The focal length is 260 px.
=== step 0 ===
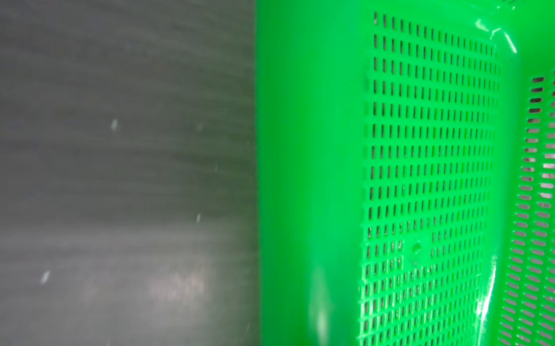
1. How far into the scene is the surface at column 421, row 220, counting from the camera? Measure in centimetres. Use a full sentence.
The camera sees the surface at column 421, row 220 at a depth of 17.0 cm.
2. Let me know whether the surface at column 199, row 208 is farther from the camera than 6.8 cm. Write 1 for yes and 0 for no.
1
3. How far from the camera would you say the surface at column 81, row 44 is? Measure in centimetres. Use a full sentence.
The range from the camera to the surface at column 81, row 44 is 12.5 cm.
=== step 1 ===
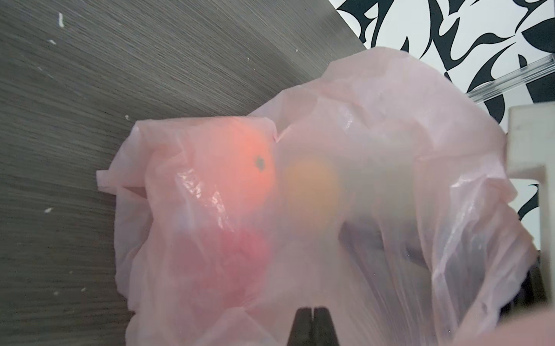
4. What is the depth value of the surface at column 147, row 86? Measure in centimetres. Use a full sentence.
Seen from the camera, the surface at column 147, row 86 lies at a depth of 21.7 cm.
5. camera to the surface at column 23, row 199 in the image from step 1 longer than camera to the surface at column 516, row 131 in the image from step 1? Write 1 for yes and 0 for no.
1
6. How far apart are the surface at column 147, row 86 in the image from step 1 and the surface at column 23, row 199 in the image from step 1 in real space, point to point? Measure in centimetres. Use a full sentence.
Taking depth into account, the surface at column 147, row 86 in the image from step 1 and the surface at column 23, row 199 in the image from step 1 are 10.5 cm apart.
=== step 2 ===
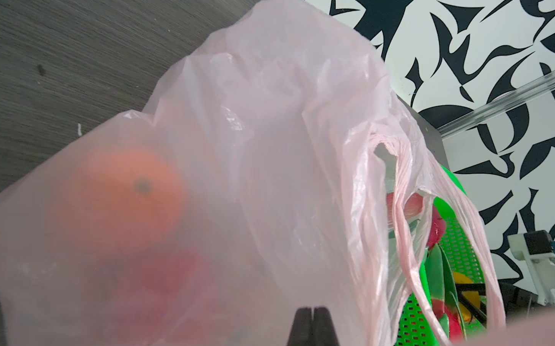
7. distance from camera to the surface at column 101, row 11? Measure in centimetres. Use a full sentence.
In this image, the depth of the surface at column 101, row 11 is roughly 26.5 cm.
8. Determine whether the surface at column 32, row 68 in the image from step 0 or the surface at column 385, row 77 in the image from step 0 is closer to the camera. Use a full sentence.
In the comparison between the surface at column 32, row 68 in the image from step 0 and the surface at column 385, row 77 in the image from step 0, the closer to the camera is the surface at column 32, row 68 in the image from step 0.
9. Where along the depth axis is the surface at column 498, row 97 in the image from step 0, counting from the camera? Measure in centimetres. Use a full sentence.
Looking through the camera, the surface at column 498, row 97 in the image from step 0 is about 18.8 cm away.
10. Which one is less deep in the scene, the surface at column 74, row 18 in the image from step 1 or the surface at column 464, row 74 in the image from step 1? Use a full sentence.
Comparing the surface at column 74, row 18 in the image from step 1 and the surface at column 464, row 74 in the image from step 1, the smaller distance from the camera belongs to the surface at column 74, row 18 in the image from step 1.
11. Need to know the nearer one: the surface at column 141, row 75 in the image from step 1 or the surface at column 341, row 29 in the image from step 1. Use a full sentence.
Of the two, the surface at column 141, row 75 in the image from step 1 and the surface at column 341, row 29 in the image from step 1, the one nearest the camera is the surface at column 141, row 75 in the image from step 1.
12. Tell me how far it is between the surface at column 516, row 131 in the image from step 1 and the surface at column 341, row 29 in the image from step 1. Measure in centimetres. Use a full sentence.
Measured point to point, the surface at column 516, row 131 in the image from step 1 and the surface at column 341, row 29 in the image from step 1 are 51.8 cm apart.
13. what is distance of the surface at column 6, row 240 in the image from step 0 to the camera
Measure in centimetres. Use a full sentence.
The z-distance from the camera to the surface at column 6, row 240 in the image from step 0 is 12.6 cm.
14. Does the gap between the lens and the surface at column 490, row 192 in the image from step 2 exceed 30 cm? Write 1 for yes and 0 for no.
1
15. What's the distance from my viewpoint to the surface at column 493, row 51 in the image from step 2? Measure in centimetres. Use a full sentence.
The surface at column 493, row 51 in the image from step 2 has a depth from the camera of 60.3 cm.
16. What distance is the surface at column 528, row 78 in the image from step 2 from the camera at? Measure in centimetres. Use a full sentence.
The camera's distance to the surface at column 528, row 78 in the image from step 2 comes out to 66.1 cm.
